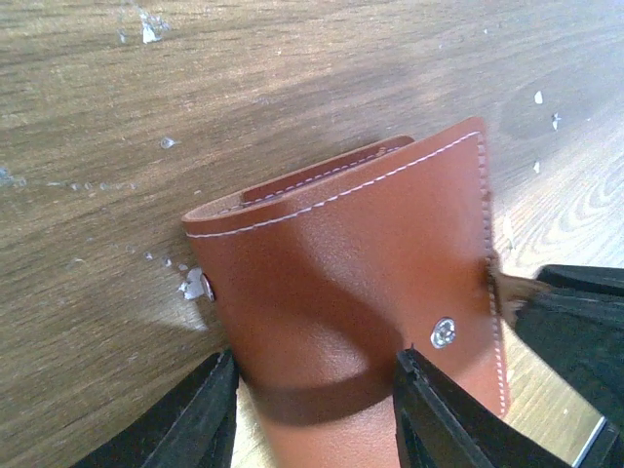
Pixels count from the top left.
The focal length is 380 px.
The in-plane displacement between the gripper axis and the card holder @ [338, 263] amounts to 0.2 in right and 1.2 in up.
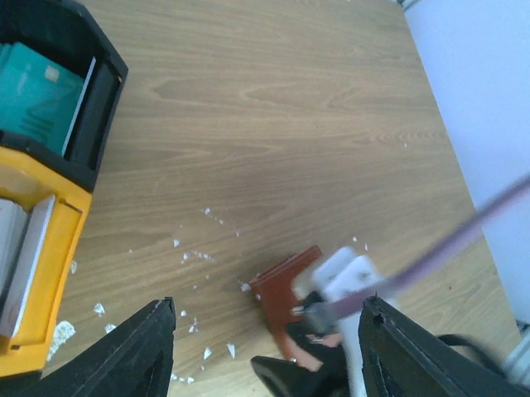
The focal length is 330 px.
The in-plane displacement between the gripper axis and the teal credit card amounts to 6.9 in left and 1.7 in up.
